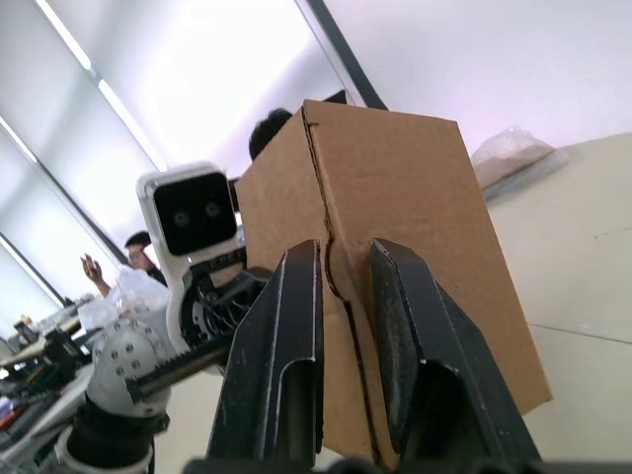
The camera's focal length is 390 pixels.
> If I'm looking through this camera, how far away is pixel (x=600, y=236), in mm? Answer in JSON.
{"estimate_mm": 371}
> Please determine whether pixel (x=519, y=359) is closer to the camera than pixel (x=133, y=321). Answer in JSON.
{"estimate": true}
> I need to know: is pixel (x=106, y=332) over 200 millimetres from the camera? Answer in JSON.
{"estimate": true}
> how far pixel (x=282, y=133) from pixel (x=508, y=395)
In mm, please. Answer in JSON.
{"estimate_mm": 94}
